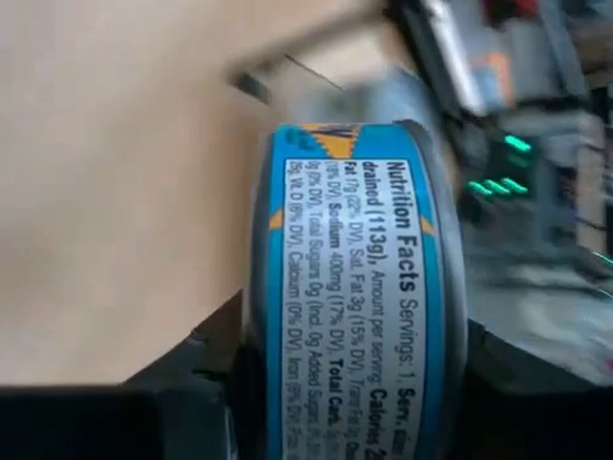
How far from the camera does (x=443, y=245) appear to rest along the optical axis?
71 millimetres

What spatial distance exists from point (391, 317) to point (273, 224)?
0.96 inches

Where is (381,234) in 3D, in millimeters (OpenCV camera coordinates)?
(12, 1, 71)

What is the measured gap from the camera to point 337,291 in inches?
2.63

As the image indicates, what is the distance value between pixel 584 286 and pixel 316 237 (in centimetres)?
398.7

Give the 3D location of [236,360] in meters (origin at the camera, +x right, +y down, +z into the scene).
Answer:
(-0.011, 0.021, 0.065)

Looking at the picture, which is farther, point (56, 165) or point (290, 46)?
point (290, 46)

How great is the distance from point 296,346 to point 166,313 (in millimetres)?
190

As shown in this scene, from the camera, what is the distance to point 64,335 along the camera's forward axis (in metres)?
0.19

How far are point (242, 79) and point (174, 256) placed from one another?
0.14 metres

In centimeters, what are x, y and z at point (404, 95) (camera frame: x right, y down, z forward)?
(5.9, -8.2, 25.7)

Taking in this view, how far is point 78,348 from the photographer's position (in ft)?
0.64

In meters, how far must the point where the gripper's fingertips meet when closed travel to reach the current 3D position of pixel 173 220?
0.16

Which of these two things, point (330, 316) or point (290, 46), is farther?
point (290, 46)

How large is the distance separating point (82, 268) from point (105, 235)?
0.067 feet

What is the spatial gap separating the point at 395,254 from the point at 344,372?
0.02 m

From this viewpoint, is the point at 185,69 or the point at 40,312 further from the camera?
the point at 185,69

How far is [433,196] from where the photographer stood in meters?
0.08

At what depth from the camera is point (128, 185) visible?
21.9 centimetres

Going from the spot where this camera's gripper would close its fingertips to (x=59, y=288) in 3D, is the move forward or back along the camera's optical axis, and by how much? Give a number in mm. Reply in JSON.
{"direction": "forward", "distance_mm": 78}

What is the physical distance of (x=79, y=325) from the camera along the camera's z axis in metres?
0.20

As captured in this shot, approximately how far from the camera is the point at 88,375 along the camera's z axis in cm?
19.7

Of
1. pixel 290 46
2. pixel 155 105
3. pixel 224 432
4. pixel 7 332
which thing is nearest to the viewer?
pixel 224 432

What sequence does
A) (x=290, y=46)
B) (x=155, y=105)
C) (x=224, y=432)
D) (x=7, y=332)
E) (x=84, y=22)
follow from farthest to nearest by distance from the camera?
(x=290, y=46) → (x=155, y=105) → (x=84, y=22) → (x=7, y=332) → (x=224, y=432)

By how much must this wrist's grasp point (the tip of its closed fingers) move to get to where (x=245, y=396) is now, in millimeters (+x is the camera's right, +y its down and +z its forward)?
(-13, 10, -39)

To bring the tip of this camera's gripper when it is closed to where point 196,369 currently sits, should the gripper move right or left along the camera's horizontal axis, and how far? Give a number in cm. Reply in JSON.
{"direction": "left", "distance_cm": 1.9}

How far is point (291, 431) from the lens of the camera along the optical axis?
6.8 cm
